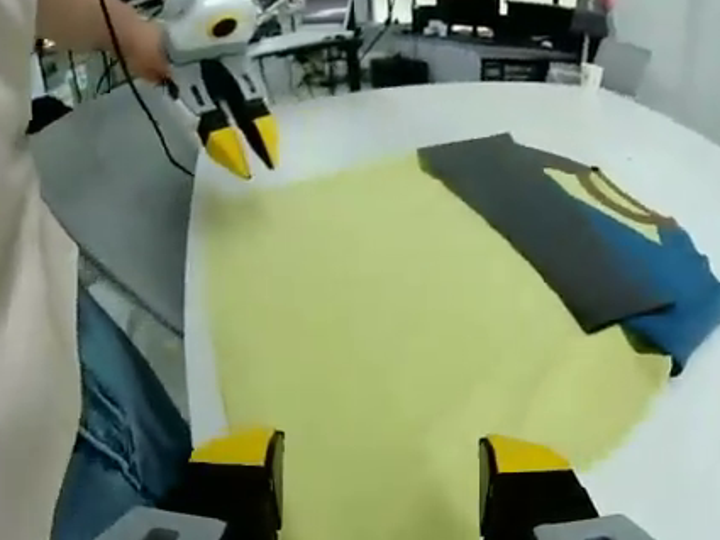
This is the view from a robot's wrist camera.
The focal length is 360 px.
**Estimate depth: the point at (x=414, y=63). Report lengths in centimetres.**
240.9 centimetres

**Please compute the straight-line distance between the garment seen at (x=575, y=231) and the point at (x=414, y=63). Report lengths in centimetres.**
265.0 centimetres

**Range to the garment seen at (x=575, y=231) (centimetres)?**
27.3 centimetres

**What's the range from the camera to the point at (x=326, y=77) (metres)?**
3.942 metres

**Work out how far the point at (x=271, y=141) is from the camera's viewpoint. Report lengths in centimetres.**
29.3 centimetres

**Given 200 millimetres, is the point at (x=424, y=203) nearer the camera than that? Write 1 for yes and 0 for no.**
0

